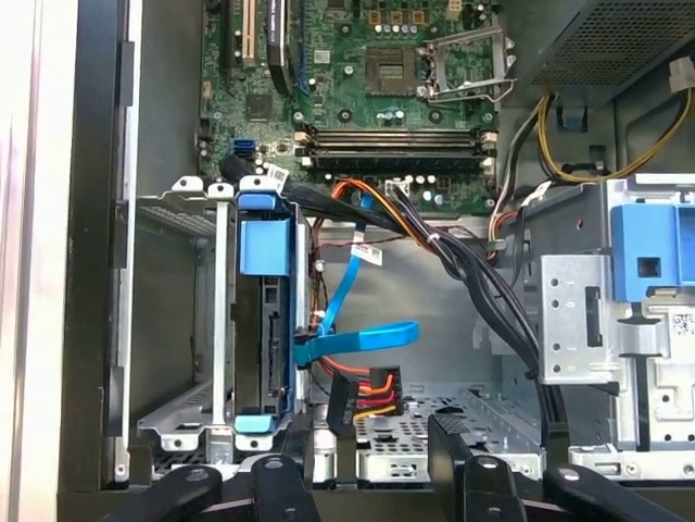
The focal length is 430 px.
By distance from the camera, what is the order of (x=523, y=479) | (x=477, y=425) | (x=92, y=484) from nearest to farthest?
(x=523, y=479) → (x=92, y=484) → (x=477, y=425)

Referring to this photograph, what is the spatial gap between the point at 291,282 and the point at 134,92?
117mm

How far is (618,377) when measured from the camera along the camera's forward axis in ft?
0.661

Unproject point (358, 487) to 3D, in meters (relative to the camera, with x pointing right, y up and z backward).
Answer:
(0.006, -0.098, -0.191)

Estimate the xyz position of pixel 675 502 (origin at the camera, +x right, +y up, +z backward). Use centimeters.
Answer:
(14.7, -10.4, -18.9)

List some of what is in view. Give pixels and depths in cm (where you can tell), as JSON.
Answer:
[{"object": "disk", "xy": [263, 338], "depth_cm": 21.1}, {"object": "flat blue cable", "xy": [358, 338]}]

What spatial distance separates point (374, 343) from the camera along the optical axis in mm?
175

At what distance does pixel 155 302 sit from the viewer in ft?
0.903

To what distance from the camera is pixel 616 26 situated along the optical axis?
0.258 m

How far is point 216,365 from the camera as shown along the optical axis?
0.208 metres

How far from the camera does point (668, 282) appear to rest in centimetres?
19.5

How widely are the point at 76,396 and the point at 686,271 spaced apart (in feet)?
0.923

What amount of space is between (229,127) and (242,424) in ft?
0.812

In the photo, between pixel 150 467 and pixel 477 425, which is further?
pixel 477 425

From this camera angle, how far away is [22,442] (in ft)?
0.605

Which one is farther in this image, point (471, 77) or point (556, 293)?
point (471, 77)

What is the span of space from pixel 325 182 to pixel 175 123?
4.68 inches

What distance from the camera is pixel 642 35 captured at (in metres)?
0.266
